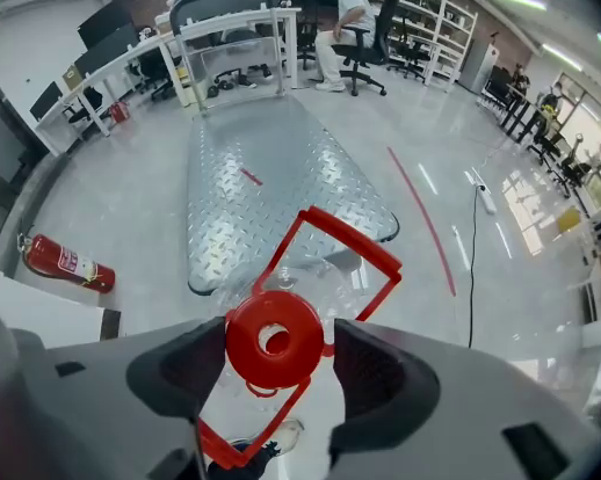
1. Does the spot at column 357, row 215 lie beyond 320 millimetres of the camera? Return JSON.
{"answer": true}
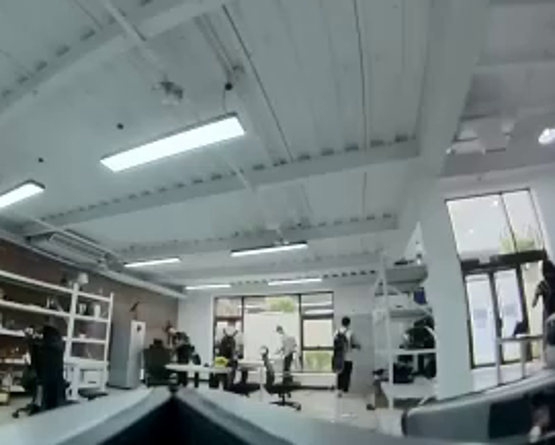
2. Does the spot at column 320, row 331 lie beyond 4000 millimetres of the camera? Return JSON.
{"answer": true}
